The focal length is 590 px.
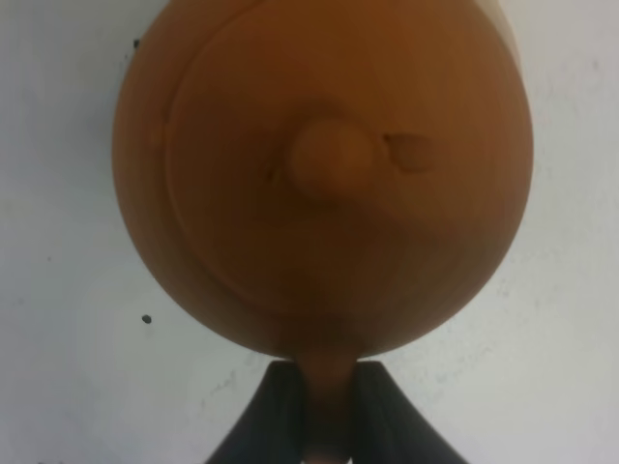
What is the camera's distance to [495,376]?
0.22 meters

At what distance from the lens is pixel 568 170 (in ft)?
0.65

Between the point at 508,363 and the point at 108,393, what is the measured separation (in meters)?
0.15

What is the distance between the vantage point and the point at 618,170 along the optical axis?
19.8 cm

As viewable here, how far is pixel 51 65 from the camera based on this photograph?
18.0 cm

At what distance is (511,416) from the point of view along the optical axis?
222 mm

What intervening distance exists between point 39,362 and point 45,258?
0.133ft

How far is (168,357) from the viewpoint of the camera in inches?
8.36

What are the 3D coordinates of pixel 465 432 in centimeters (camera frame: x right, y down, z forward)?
(5.9, 7.7, 22.3)

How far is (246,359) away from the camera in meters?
0.21

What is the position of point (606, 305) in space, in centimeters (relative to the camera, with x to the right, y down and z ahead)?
(10.6, 2.7, 21.1)

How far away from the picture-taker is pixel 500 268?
20.5 centimetres

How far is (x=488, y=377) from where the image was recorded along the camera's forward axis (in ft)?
0.71

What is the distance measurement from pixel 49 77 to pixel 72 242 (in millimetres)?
54

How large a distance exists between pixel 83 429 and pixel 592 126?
208 millimetres

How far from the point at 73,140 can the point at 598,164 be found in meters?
0.17

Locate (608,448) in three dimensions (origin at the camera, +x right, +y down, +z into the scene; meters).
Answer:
(0.115, 0.084, 0.227)

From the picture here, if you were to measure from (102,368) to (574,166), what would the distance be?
0.18m
